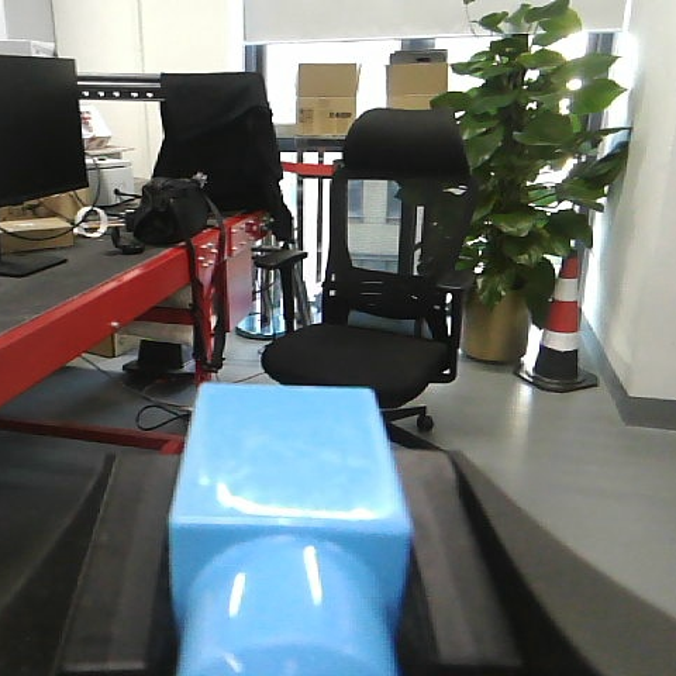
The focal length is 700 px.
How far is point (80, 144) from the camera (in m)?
1.78
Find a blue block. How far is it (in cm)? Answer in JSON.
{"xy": [288, 444], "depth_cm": 9.4}
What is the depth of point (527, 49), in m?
2.65
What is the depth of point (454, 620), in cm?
7.9
